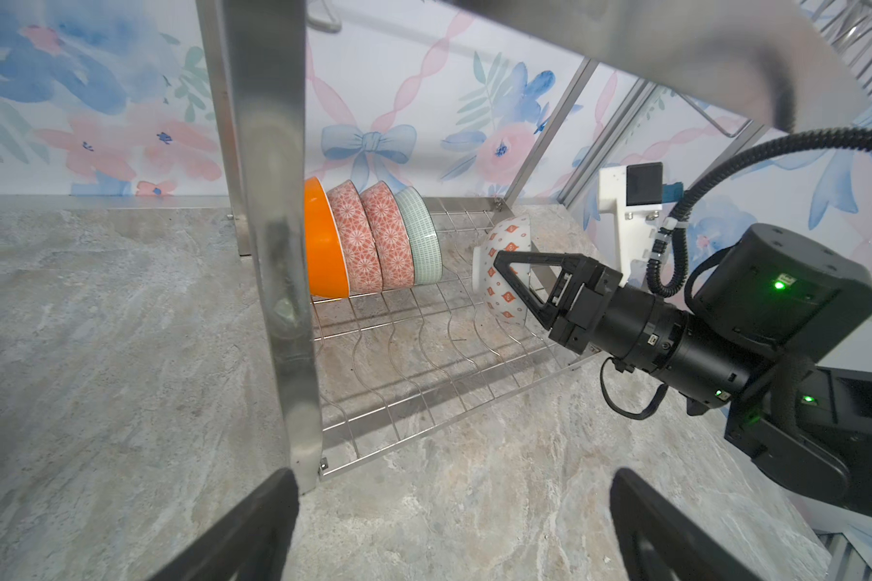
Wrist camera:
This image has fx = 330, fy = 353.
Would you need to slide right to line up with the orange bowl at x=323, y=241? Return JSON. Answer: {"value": false}
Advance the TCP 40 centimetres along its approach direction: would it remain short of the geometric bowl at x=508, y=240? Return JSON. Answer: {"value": false}
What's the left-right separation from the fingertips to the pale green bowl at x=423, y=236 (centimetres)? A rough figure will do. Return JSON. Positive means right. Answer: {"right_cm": -3}
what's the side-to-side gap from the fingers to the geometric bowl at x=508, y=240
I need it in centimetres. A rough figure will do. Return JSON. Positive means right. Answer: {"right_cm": 5}
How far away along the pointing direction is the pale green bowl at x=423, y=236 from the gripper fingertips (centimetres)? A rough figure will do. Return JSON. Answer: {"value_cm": 28}
